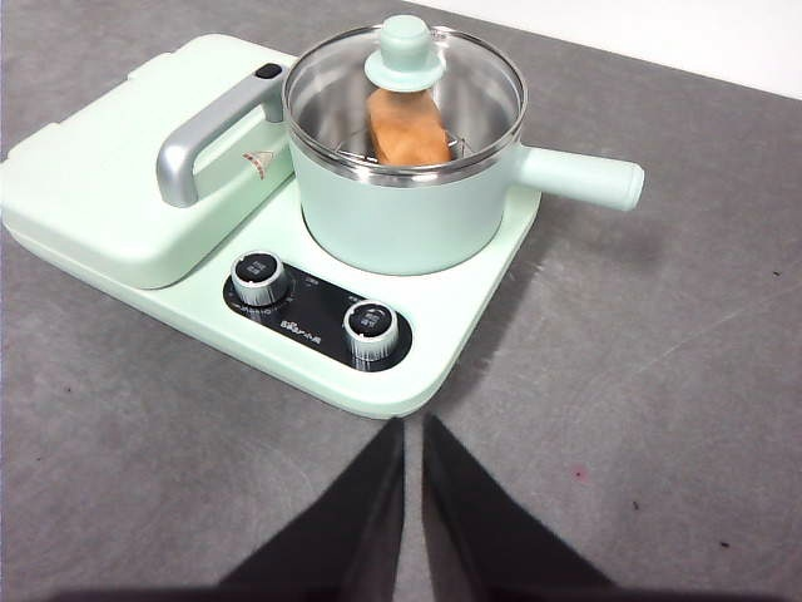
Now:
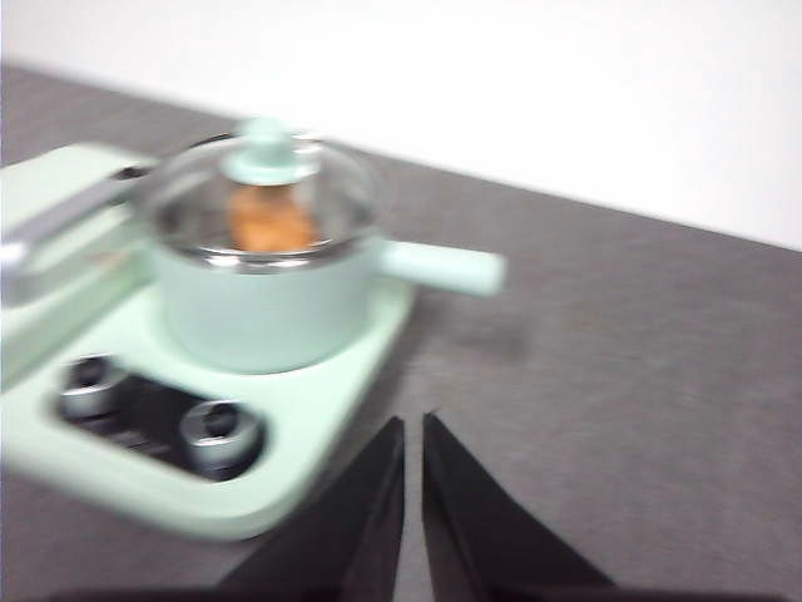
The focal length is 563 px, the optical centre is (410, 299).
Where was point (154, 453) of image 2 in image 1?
[313, 342]
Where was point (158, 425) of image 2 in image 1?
[313, 318]
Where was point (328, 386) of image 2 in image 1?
[461, 291]
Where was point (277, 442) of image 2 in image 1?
[414, 341]
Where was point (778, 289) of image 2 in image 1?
out of view
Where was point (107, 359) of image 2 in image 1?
[266, 256]
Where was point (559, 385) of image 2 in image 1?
[691, 298]
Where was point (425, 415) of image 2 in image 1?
[548, 320]
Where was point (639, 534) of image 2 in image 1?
[759, 452]
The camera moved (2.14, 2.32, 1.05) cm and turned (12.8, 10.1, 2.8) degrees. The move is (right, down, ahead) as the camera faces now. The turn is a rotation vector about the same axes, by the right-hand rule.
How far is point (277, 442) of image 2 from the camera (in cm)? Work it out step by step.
Same point in image 1: (414, 341)
Lens distortion: small
Without the rotation = (414, 341) rotated by (-12.8, -10.1, -2.8) degrees = (317, 476)
Disparity in x = 317 - 277 = 40 px
Pixels from centre = 317 - 410 = -93 px
Depth = (focal length * move right - pixels from centre * move ahead) / disparity = (563 * 2.14 - (-93) * 1.05) / 40 = (1204.82 - (-97.65)) / 40 = 1302.47 / 40 = 32.6 cm
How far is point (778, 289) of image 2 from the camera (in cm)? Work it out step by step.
Same point in image 1: out of view, so can't triangulate
Estimated depth ~ 61.6 cm
